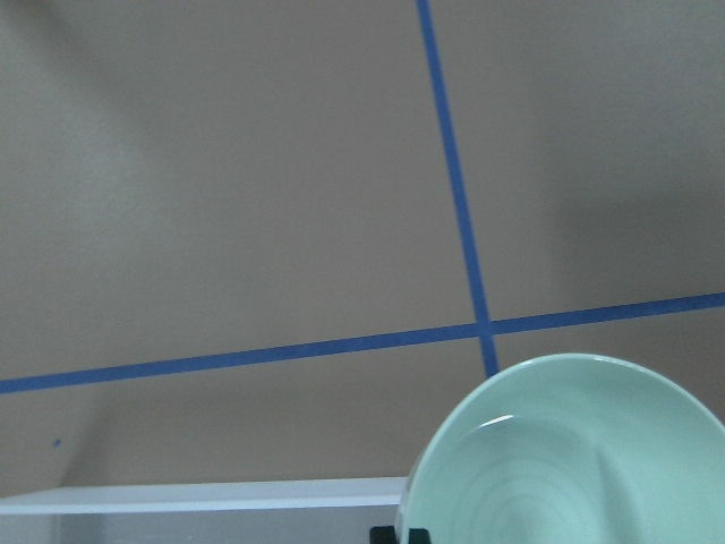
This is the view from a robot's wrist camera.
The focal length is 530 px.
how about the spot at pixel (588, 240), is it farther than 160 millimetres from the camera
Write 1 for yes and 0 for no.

1

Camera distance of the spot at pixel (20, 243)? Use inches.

15.8 inches

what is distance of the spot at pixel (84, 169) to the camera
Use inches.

16.1 inches

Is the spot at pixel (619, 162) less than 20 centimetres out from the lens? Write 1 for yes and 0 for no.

0

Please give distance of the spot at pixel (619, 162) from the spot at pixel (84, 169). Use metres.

0.404 metres

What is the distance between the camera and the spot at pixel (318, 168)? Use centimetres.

39.7 centimetres

